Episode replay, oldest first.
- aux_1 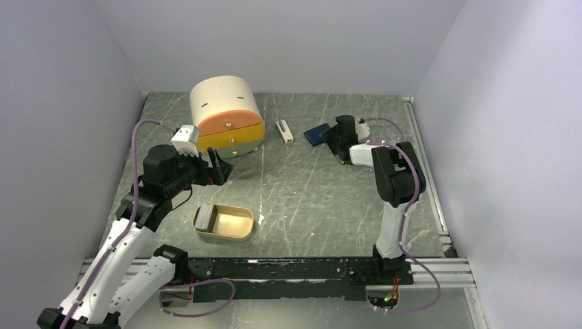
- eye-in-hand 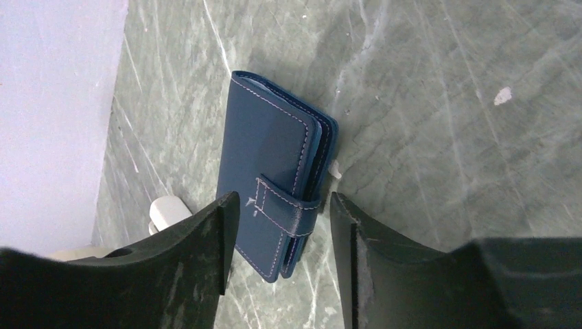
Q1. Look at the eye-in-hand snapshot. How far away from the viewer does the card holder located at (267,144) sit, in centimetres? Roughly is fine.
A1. 15 centimetres

